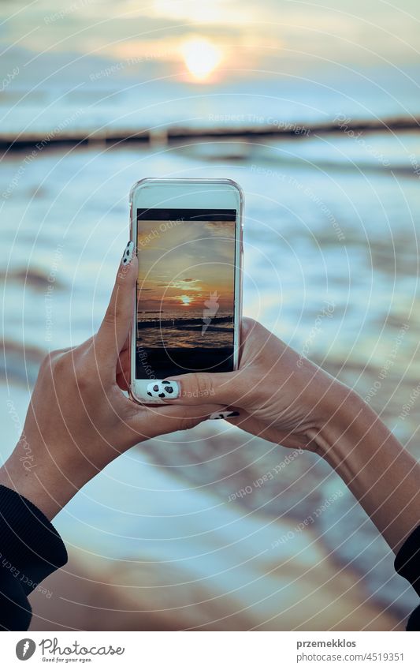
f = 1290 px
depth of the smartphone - 32 inches.
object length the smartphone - 6 inches.
